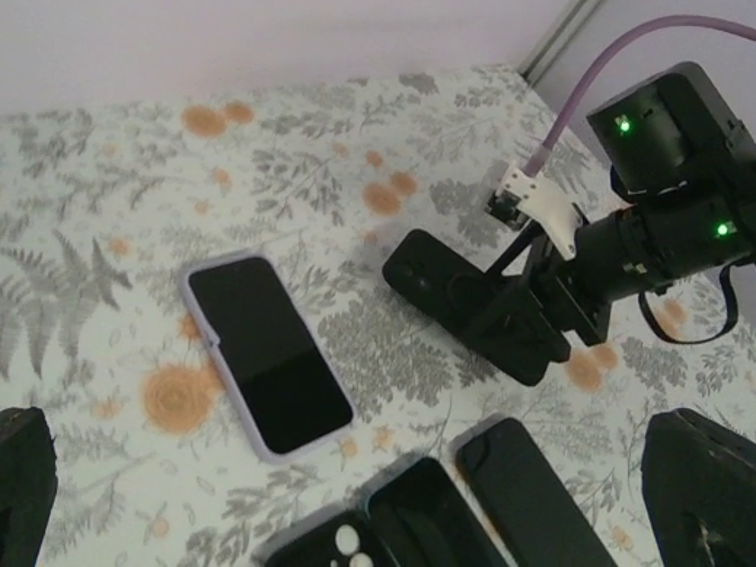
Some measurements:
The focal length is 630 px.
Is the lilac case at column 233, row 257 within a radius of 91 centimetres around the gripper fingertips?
Yes

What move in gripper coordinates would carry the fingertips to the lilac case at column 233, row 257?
8.6 centimetres left, 16.1 centimetres down and 35.1 centimetres forward

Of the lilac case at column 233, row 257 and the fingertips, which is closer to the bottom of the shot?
The fingertips

